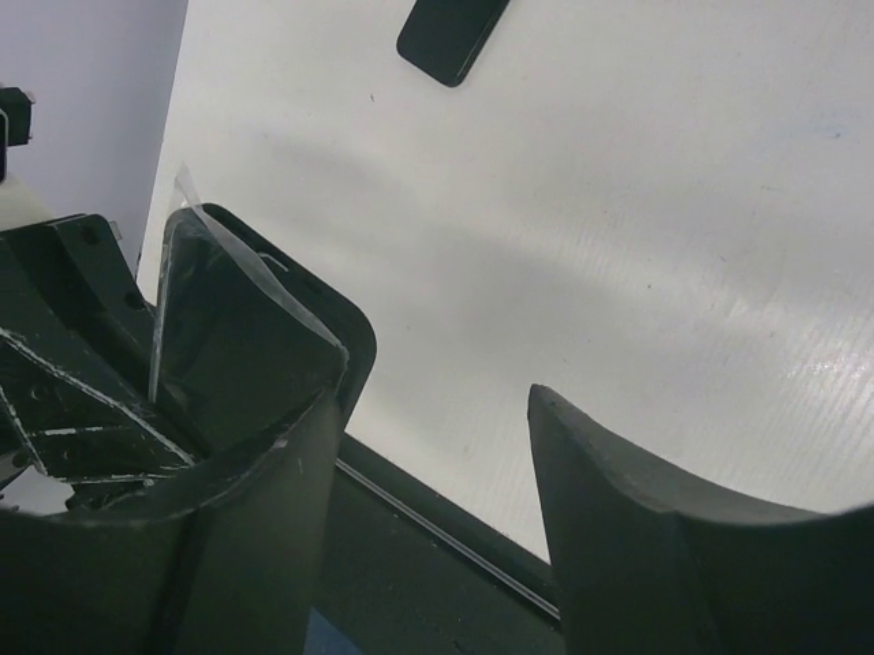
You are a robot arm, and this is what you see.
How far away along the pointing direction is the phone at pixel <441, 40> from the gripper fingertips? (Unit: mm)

330 mm

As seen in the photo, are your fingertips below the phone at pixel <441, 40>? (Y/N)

Y

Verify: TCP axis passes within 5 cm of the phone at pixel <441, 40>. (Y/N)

Y

